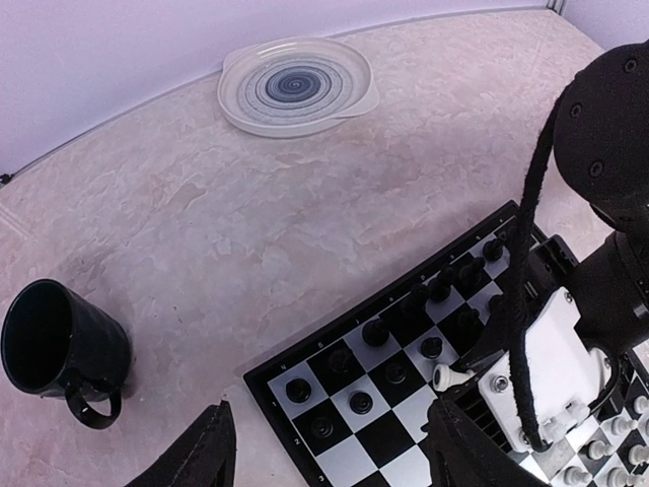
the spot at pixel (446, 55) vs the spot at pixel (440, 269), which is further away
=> The spot at pixel (446, 55)
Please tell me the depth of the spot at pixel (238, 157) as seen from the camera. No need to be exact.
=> 37 centimetres
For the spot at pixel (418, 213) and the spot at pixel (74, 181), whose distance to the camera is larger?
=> The spot at pixel (74, 181)
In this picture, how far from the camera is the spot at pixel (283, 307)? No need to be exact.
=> 29 centimetres
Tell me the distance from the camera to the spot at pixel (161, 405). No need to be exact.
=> 25 centimetres
